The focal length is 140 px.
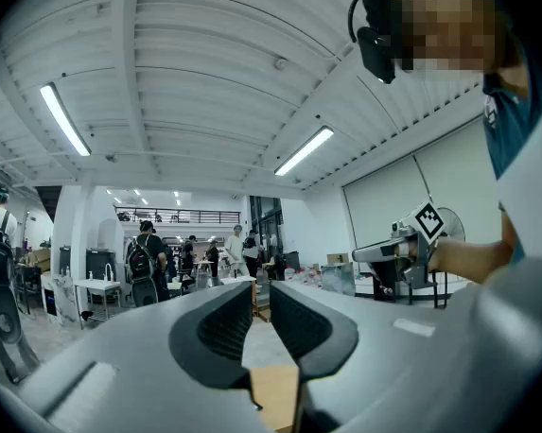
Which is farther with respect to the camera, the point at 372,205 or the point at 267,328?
the point at 372,205

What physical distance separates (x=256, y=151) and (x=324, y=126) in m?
1.22

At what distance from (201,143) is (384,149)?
3412 millimetres

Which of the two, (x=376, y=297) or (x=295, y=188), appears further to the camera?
(x=295, y=188)

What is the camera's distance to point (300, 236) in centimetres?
453.1

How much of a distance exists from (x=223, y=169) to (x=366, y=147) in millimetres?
2963

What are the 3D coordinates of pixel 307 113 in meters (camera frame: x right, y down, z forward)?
(0.510, -1.382, 1.657)

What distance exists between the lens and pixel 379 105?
1453mm

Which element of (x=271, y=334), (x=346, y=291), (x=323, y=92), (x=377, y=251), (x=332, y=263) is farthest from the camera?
(x=332, y=263)

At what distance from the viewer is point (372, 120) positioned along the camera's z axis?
5.767 ft

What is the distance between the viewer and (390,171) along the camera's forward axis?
99.31 inches

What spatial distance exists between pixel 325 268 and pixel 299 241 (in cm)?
163.9

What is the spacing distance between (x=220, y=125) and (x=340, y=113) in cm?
167.6

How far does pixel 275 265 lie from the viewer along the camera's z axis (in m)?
4.33

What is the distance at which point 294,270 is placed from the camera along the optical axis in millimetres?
3607

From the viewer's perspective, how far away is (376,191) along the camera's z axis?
2802mm

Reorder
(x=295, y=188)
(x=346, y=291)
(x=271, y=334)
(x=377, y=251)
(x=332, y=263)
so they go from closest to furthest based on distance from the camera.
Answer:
(x=377, y=251) → (x=271, y=334) → (x=346, y=291) → (x=332, y=263) → (x=295, y=188)

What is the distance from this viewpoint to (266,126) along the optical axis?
71.44 inches

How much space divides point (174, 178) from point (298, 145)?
2497mm

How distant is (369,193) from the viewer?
2.95 m

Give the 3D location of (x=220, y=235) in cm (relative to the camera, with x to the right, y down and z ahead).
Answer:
(-198.2, 77.5, 542.8)

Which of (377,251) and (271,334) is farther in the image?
(271,334)

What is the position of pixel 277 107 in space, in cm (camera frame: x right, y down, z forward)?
(9.6, -136.6, 152.6)
